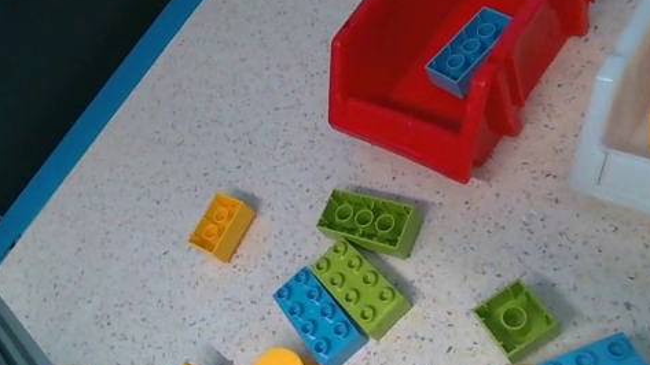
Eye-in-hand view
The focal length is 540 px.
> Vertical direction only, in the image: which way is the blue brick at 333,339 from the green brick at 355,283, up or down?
down
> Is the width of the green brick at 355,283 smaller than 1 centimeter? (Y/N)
N
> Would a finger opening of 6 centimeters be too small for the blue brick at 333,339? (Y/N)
N
